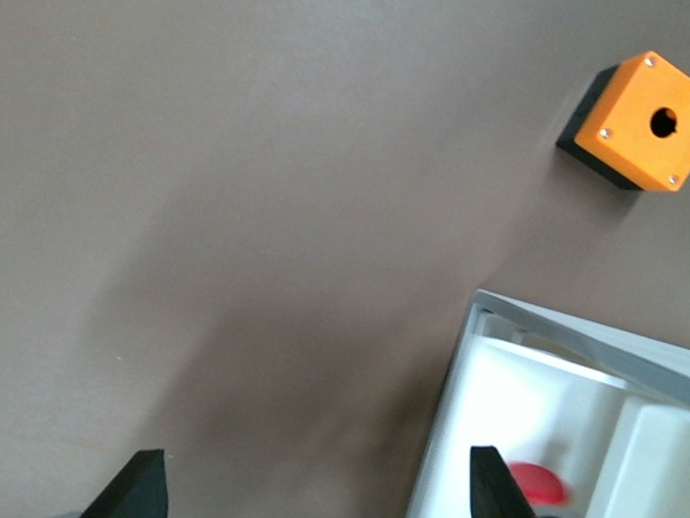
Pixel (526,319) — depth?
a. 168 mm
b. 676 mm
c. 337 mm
c
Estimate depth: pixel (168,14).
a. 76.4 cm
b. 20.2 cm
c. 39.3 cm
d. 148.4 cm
c
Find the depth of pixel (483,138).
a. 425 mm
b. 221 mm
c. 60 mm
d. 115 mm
a
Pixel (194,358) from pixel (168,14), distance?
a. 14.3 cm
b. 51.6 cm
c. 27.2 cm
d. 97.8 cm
c
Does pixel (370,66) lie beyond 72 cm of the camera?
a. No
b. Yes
a
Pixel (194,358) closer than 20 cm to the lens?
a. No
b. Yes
a
